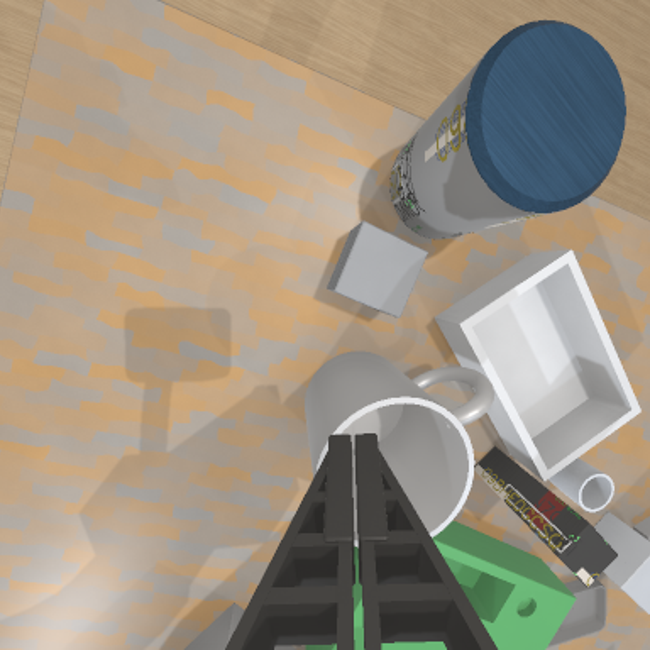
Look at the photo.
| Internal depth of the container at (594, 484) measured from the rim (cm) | 3.8 centimeters |
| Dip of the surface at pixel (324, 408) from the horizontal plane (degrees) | 90 deg |
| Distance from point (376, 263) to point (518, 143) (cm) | 8.9 centimeters |
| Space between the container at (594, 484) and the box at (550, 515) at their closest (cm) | 2.1 centimeters |
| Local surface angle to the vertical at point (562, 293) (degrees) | 0 deg |
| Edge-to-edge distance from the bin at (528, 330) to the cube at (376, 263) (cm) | 4.0 centimeters |
